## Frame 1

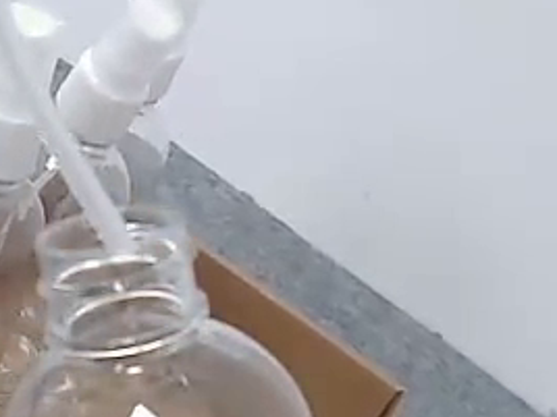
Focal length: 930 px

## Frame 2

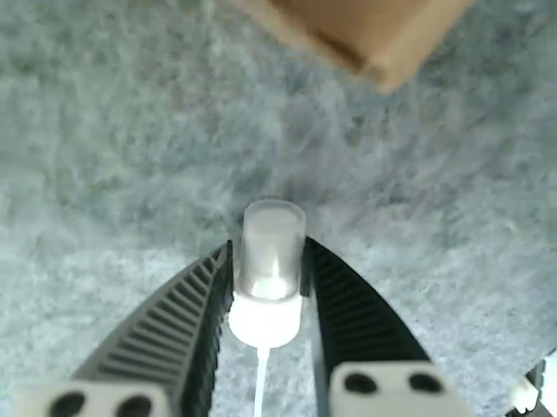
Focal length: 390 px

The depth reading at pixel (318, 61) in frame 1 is 0.489 metres.
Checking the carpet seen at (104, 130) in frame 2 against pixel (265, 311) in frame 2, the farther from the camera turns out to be pixel (265, 311) in frame 2.
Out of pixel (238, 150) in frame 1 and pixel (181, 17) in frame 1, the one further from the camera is pixel (238, 150) in frame 1.
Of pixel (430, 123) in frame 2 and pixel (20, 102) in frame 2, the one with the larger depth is pixel (430, 123) in frame 2.
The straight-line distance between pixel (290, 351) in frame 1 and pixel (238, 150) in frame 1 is 0.194 metres.
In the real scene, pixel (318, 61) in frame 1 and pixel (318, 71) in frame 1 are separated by 0.005 metres, point to point.
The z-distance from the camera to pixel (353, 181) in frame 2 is 0.119 metres.
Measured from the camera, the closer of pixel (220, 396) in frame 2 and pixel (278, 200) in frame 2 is pixel (278, 200) in frame 2.
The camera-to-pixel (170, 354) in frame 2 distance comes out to 0.086 metres.
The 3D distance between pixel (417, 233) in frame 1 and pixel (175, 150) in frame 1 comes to 0.143 metres.
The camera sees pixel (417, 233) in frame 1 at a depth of 0.486 metres.
